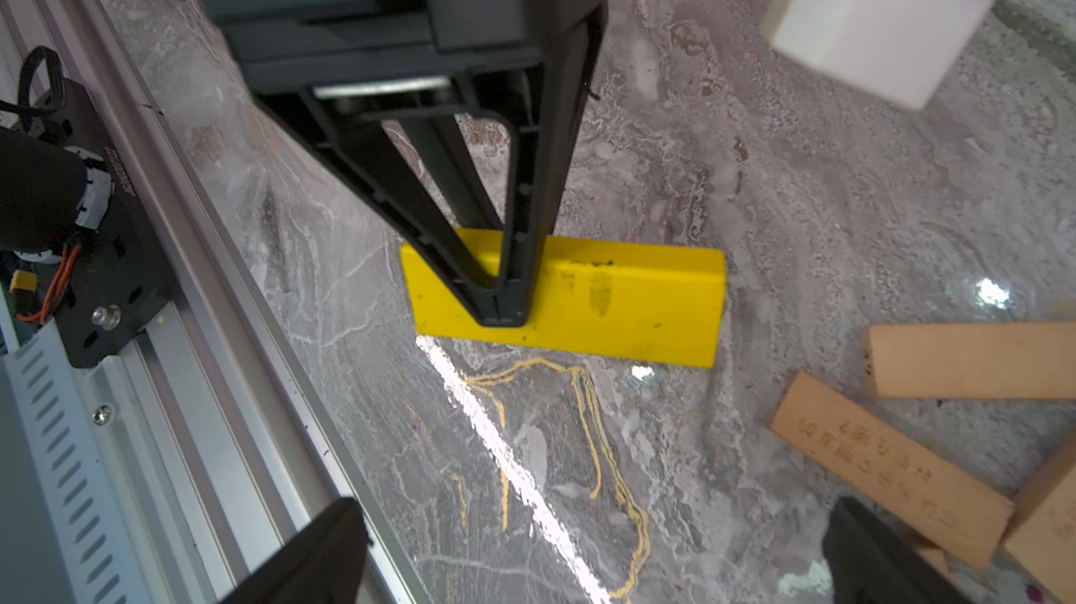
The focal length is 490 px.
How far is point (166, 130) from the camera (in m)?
0.32
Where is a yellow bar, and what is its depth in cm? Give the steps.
Position in the image: (624, 300)
Edges: (557, 349), (566, 237)
Apparent size = sqrt((566 - 557)^2 + (349 - 237)^2) = 112 px
Actual size ≈ 3.1 cm
Distance = focal length * actual size / apparent size = 490 * 3.1 / 112 = 13.6 cm
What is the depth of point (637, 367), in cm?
21.2
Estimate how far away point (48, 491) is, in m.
0.27
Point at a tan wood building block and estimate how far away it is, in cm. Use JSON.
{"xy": [918, 486], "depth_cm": 16.6}
